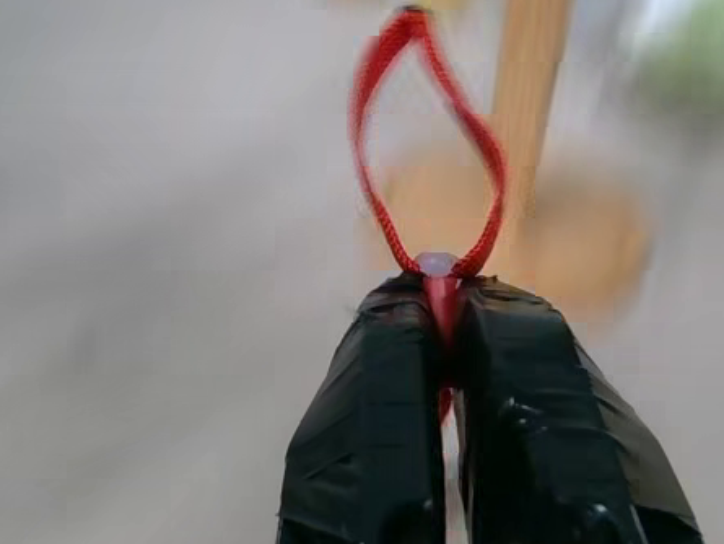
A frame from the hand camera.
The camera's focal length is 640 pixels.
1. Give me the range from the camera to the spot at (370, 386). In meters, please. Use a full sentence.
The distance from the camera to the spot at (370, 386) is 0.067 meters.
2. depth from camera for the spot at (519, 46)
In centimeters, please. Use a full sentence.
The spot at (519, 46) has a depth from the camera of 22.3 centimeters.
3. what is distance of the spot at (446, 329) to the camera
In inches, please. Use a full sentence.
Relative to the camera, the spot at (446, 329) sits at a depth of 3.5 inches.
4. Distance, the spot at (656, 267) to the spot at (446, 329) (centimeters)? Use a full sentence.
distance from the spot at (656, 267) to the spot at (446, 329) is roughly 22.2 centimeters
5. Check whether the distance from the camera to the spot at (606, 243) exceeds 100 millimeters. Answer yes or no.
yes
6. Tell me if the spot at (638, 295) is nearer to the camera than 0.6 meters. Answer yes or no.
yes
